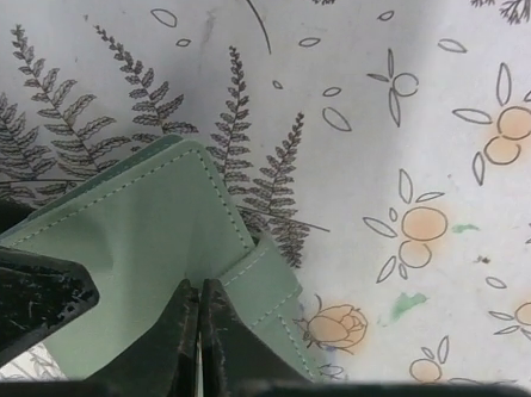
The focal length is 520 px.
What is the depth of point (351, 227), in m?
0.16
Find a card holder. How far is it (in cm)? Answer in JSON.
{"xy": [141, 236], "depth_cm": 14.5}
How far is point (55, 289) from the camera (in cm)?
13.1
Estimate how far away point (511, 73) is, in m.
0.14
